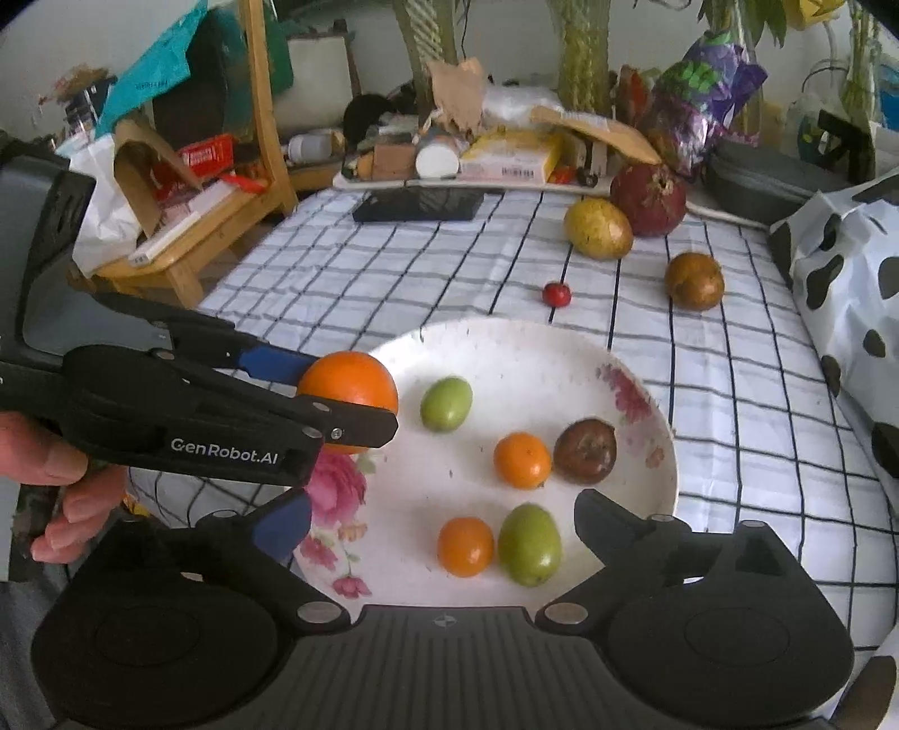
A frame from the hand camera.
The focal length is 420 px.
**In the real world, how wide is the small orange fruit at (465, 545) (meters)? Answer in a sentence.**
Measured across, the small orange fruit at (465, 545) comes to 0.026 meters.

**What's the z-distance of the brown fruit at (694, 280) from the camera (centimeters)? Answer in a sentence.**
The camera sees the brown fruit at (694, 280) at a depth of 26.2 centimeters.

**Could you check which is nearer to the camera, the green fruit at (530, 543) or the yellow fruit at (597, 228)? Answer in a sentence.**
Comparing the green fruit at (530, 543) with the yellow fruit at (597, 228), the nearer to the camera is the green fruit.

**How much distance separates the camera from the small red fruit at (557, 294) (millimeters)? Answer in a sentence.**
Seen from the camera, the small red fruit at (557, 294) lies at a depth of 303 millimeters.

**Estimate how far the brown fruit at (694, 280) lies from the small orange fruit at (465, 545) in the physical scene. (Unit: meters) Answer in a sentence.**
As the crow flies, the small orange fruit at (465, 545) to the brown fruit at (694, 280) is 0.245 meters.

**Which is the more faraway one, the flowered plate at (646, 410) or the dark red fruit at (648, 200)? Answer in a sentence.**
Ranking the flowered plate at (646, 410) and the dark red fruit at (648, 200) by depth, the farther comes out as the dark red fruit.

